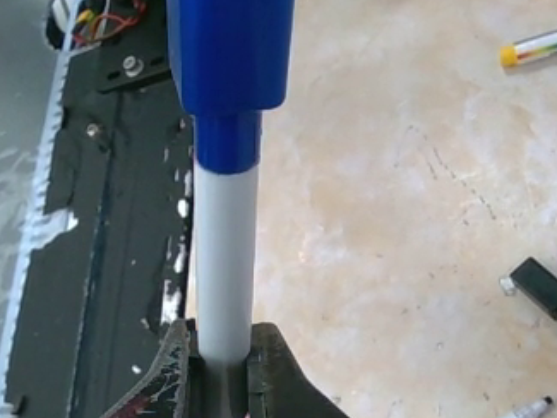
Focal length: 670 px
The distance from the surface at (420, 17) to the surface at (57, 144) is 25.0 cm.
Along the camera's viewing axis, the surface at (341, 29) is 39.3 cm out.
Between the surface at (420, 17) and the surface at (539, 192), the one lying at greater depth is the surface at (420, 17).
